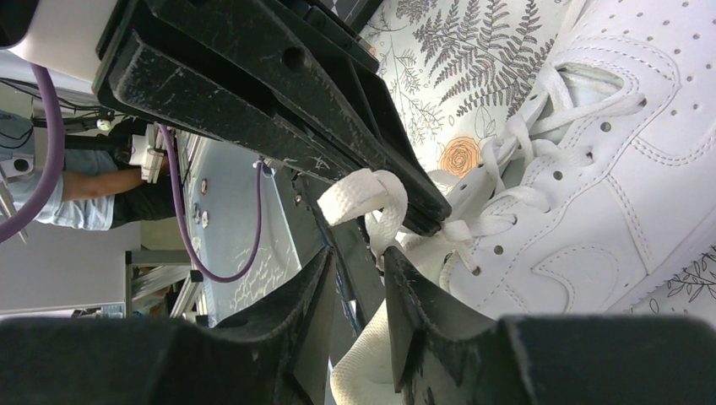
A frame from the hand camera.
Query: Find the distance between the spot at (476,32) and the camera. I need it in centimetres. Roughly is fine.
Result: Maybe 28 centimetres.
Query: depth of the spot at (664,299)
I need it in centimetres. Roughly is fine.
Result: Roughly 18 centimetres from the viewpoint.
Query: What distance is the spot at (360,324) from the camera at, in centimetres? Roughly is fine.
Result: Depth: 36 centimetres.
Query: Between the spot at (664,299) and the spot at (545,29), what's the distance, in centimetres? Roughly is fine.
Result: Estimated: 18 centimetres.
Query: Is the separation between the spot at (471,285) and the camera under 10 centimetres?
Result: no
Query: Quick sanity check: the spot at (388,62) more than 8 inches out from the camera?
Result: yes
